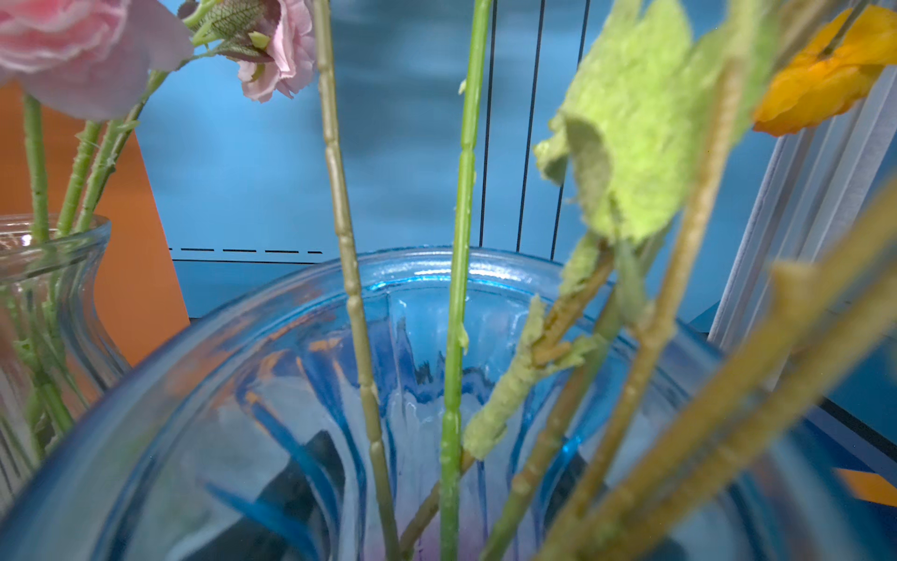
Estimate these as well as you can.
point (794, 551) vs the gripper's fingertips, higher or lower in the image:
lower
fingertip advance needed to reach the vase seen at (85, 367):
6.1 centimetres
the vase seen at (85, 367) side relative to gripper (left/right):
left
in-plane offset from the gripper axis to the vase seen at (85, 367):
18.4 centimetres left; 2.5 centimetres down
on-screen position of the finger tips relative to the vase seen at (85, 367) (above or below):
below
